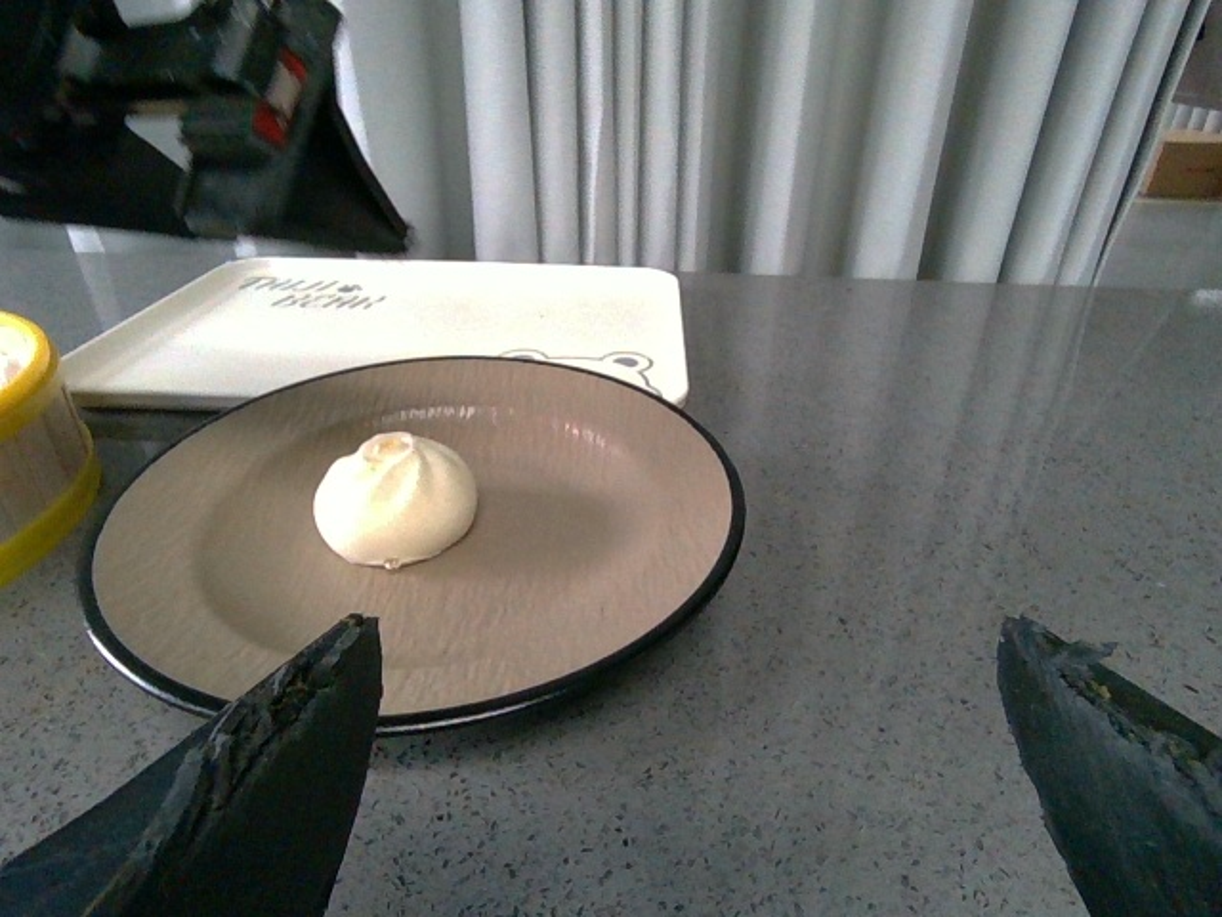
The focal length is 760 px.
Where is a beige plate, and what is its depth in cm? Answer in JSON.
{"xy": [571, 516], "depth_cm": 30.5}
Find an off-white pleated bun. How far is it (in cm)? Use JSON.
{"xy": [392, 501], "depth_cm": 26.4}
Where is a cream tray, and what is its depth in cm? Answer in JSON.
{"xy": [384, 318], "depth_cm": 57.3}
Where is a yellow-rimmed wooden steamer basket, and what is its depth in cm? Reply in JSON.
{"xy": [29, 438], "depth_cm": 30.9}
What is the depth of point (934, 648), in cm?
27.7
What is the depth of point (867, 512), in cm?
35.6
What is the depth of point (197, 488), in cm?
28.4
